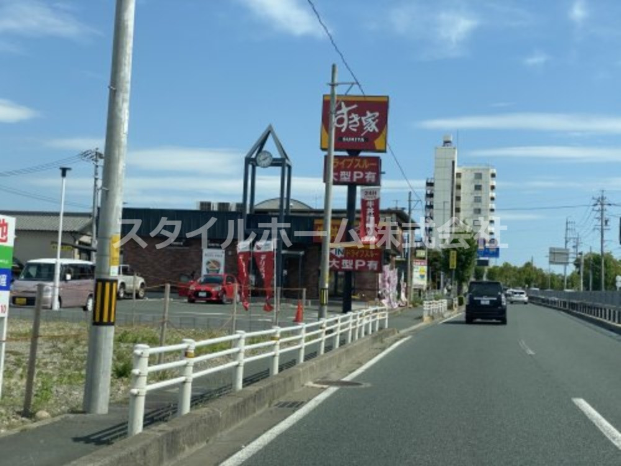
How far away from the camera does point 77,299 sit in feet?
95.7

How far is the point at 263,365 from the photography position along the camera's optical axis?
1389 cm

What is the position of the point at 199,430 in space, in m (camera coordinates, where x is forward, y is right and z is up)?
(7.61, -1.13, -2.00)

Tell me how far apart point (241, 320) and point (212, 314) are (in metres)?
6.00

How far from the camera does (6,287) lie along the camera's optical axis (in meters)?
8.23

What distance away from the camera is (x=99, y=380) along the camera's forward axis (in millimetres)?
8352

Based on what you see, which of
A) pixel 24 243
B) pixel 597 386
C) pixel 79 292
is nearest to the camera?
pixel 597 386

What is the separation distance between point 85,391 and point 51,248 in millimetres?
59324

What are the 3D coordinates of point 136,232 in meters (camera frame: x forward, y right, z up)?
(51.66, -11.97, 0.06)

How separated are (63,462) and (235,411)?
3086 millimetres

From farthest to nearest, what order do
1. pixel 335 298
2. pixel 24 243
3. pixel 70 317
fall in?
pixel 24 243 > pixel 335 298 > pixel 70 317

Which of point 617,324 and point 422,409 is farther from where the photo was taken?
point 617,324

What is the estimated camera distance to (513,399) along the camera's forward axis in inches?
446

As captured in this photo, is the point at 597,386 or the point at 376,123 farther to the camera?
the point at 376,123

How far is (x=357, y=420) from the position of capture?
9.40m

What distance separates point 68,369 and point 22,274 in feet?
58.0

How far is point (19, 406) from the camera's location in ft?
31.4

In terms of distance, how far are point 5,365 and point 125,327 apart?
7.31 metres

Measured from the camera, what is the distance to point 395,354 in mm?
18781

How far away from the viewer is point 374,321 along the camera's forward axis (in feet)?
79.4

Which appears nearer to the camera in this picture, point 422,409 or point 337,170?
point 422,409

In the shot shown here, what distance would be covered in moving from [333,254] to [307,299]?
14.4 meters

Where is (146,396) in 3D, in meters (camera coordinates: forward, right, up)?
(9.76, -2.13, -2.13)
